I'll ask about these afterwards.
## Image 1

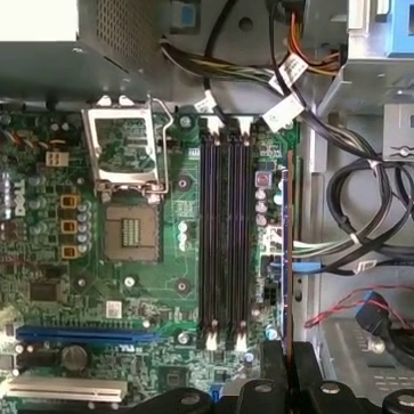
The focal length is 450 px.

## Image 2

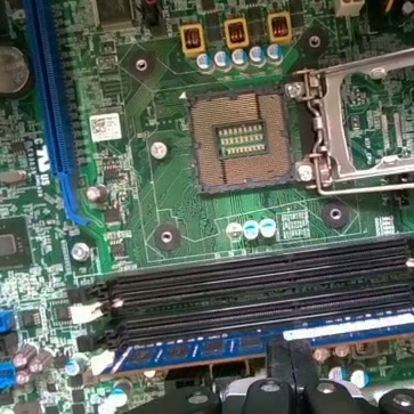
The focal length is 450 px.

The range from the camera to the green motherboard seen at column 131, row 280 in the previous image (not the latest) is 12.9 in.
